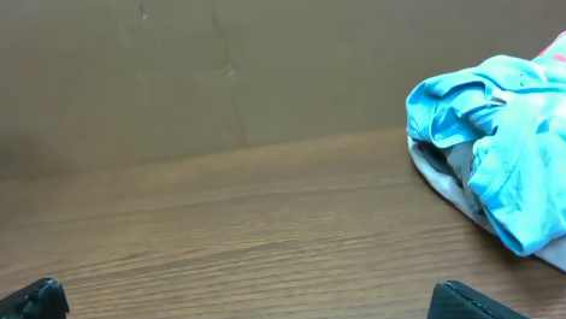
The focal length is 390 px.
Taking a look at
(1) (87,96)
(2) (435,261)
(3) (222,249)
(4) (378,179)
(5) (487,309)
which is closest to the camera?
(5) (487,309)

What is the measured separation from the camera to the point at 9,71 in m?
0.586

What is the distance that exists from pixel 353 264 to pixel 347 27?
337 mm

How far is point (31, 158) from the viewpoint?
0.664 meters

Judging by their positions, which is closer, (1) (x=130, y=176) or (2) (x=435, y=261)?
(2) (x=435, y=261)

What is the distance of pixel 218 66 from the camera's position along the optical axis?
581 mm

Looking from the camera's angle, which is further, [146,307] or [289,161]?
[289,161]

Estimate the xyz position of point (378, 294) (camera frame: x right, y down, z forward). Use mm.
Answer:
(78, 112, 332)

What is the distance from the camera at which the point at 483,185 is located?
0.313 meters

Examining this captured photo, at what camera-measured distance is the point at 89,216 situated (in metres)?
0.526

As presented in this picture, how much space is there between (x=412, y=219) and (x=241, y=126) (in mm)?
315

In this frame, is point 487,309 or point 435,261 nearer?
point 487,309

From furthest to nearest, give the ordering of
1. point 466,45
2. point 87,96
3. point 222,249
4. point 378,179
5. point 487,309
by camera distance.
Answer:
point 87,96, point 466,45, point 378,179, point 222,249, point 487,309

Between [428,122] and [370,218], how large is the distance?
11.9 centimetres

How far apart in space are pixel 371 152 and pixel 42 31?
51.8 centimetres

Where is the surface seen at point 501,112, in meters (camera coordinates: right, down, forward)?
(0.171, -0.037, 0.322)

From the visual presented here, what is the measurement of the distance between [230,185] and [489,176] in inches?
12.79

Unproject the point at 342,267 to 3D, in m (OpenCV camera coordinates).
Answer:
(0.054, 0.100, 0.366)

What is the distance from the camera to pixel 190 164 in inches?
24.58

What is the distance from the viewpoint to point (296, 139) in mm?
636

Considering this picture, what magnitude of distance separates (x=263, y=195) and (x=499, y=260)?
0.263 metres

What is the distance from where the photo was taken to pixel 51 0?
533mm

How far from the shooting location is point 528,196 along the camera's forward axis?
300 millimetres
